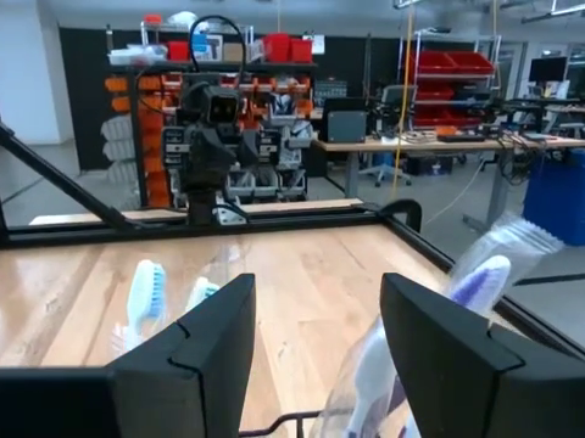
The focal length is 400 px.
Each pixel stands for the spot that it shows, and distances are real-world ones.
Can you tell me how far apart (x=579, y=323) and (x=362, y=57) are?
4192 mm

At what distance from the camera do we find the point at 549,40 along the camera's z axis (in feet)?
17.91

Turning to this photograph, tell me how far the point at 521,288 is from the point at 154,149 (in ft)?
8.16

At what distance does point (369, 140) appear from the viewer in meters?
2.55

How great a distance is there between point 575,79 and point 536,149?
12.028 ft

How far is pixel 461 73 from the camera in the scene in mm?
4968

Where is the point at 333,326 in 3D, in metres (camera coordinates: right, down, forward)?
(0.048, 0.129, 0.469)

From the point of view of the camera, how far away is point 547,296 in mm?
2259

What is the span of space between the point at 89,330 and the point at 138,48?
2520 mm

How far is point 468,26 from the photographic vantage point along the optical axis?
5420 millimetres

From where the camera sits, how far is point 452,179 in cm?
484.3

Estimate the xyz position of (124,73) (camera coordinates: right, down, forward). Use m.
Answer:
(-1.090, -0.946, 2.500)

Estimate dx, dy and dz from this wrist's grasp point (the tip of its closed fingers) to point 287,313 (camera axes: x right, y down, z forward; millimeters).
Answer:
(-14, 101, 387)

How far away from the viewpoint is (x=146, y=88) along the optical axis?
99.15 inches

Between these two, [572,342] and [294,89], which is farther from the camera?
[294,89]

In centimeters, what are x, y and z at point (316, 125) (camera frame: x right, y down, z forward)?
(15.1, -60.2, 254.6)

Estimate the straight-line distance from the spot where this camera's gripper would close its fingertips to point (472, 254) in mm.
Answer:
88

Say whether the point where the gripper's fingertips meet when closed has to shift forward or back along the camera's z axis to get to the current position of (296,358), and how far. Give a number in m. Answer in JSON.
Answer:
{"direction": "forward", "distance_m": 0.306}

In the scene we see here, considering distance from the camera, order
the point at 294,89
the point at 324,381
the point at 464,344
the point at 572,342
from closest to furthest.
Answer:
the point at 464,344 < the point at 324,381 < the point at 572,342 < the point at 294,89

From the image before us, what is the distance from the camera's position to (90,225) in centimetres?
72.5

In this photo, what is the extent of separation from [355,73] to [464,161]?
189.0 cm

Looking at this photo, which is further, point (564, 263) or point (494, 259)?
point (564, 263)

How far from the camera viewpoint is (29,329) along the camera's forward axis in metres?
0.45

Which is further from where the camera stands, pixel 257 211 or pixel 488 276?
pixel 257 211

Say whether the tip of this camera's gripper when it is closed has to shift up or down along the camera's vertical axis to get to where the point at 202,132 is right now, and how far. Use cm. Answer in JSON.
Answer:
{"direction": "up", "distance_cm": 13.9}

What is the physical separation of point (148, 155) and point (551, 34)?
5.70 metres

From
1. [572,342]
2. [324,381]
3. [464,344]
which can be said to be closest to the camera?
[464,344]
